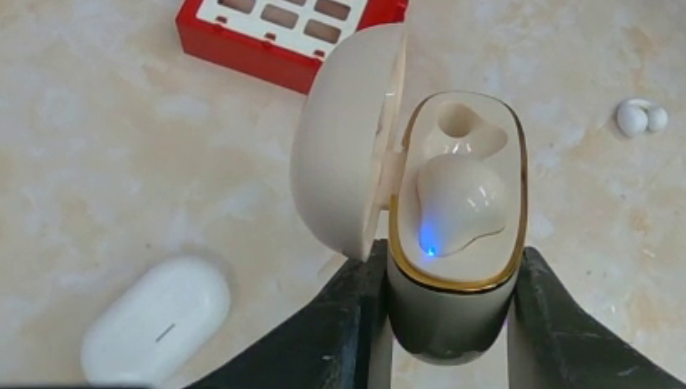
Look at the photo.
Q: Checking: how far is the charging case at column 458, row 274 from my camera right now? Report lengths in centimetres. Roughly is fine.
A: 11 centimetres
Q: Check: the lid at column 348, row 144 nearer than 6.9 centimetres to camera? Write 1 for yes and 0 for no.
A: 0
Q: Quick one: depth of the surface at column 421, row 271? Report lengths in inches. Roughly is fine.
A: 4 inches
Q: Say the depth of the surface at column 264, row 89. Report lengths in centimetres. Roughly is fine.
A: 38 centimetres
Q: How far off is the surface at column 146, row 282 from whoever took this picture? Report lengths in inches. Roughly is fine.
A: 13 inches
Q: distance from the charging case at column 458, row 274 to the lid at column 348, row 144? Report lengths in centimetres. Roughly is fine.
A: 3 centimetres
